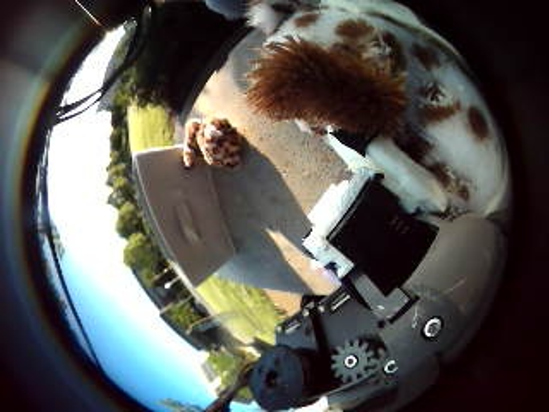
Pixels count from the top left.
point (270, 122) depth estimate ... 182 mm.
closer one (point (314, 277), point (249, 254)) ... Point (314, 277).
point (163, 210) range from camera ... 203 mm.
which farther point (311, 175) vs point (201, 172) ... Point (201, 172).
